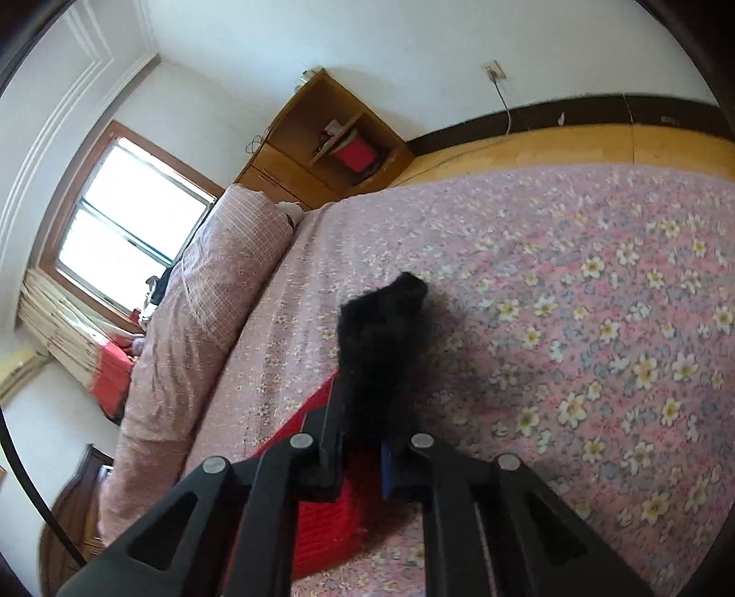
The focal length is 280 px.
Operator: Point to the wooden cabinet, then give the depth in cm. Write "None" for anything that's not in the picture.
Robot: (331, 143), 146 cm
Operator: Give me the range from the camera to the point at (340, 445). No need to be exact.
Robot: 8 cm.
